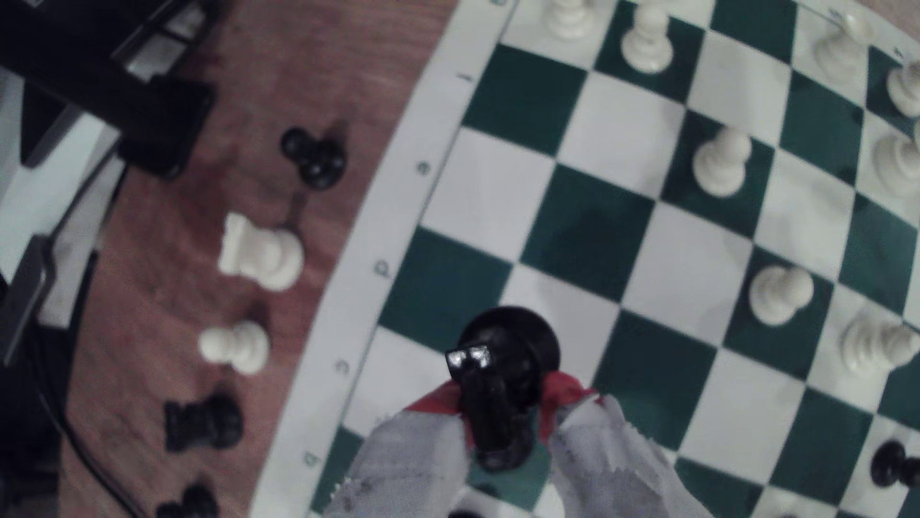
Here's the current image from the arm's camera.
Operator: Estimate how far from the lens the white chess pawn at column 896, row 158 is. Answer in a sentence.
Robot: The depth is 6.6 inches.
